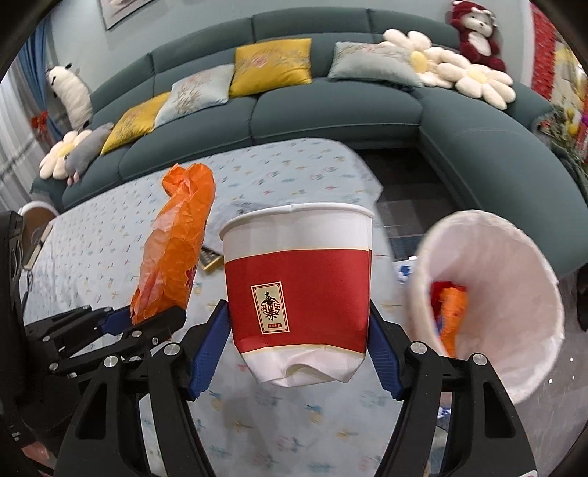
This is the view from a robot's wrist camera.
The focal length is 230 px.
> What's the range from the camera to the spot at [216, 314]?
101 millimetres
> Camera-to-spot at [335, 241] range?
97 millimetres
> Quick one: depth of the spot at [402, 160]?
1066 millimetres
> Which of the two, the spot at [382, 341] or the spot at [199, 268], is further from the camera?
The spot at [199, 268]
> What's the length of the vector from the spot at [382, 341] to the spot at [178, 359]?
81 millimetres
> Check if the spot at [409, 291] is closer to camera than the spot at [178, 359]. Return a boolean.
False
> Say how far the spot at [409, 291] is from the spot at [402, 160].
1101 millimetres
